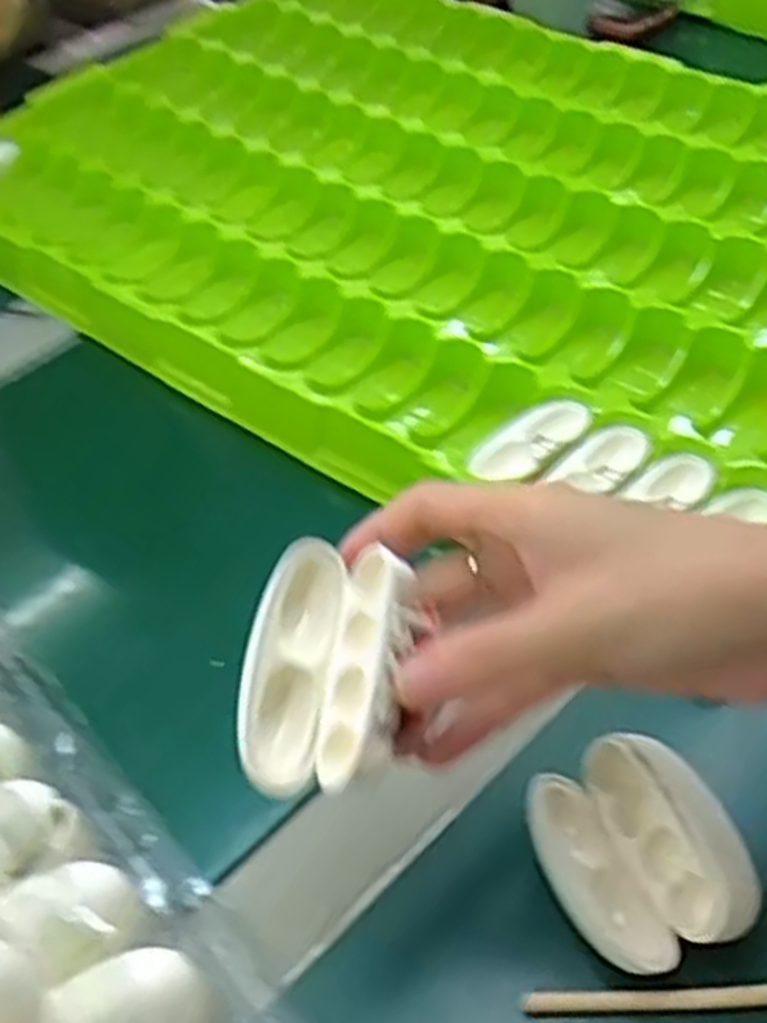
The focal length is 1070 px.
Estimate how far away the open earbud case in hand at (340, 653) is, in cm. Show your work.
Opposite edges: (335, 549), (276, 800)
True span ≈ 6.9 cm
Apparent span = √((335 - 276)² + (800 - 549)²) = 258 px
Depth = focal length · true span / apparent span = 1070 · 6.9 / 258 = 28.6 cm
